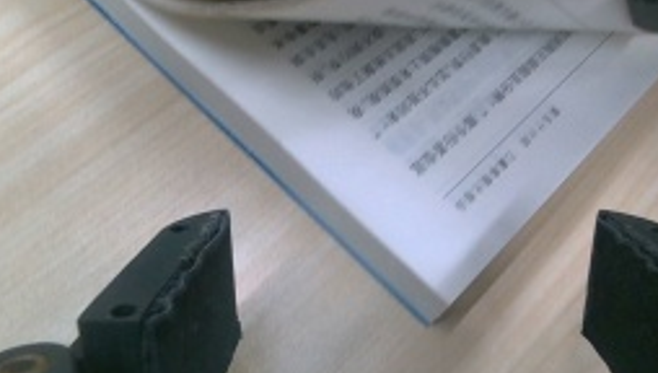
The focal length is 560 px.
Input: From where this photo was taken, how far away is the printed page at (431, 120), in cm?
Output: about 13.5 cm
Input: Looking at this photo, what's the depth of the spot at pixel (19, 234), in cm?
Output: about 12.8 cm
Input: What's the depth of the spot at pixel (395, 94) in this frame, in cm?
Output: about 13.8 cm
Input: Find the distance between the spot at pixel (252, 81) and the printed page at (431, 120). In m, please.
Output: about 0.044 m
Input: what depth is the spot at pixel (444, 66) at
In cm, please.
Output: about 14.2 cm
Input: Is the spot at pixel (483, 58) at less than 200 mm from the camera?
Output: yes
